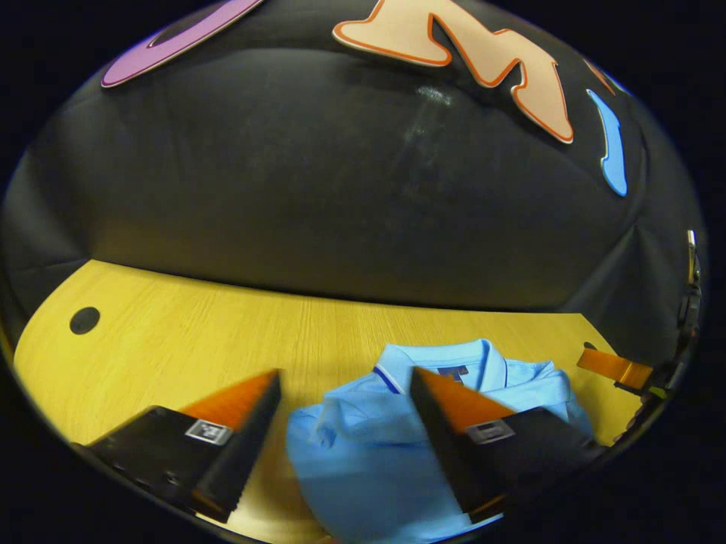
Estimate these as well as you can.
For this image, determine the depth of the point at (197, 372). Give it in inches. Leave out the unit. 6.0
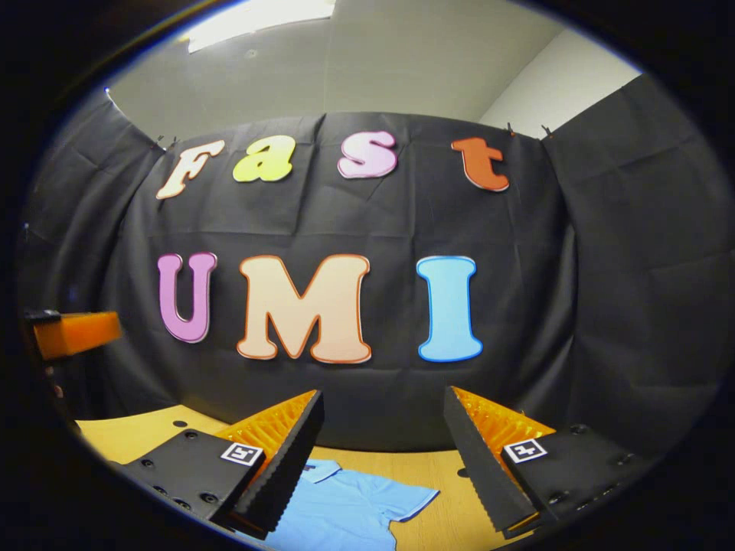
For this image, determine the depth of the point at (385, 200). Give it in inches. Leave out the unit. 20.5
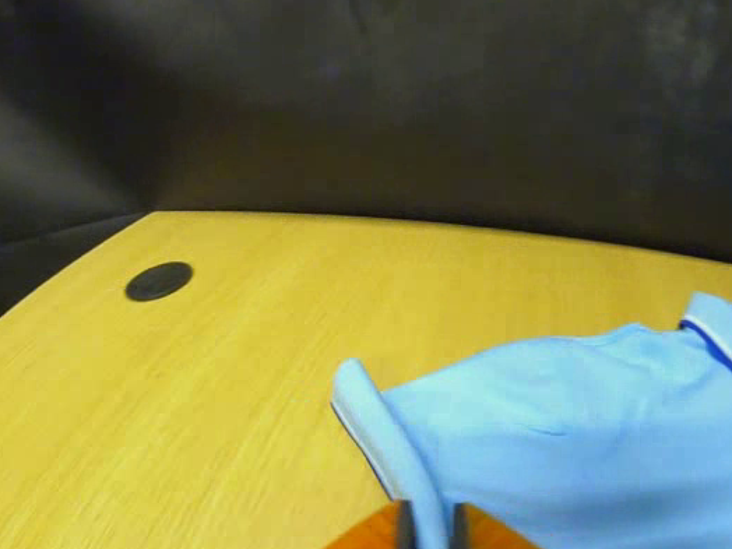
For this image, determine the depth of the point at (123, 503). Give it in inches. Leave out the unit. 5.3
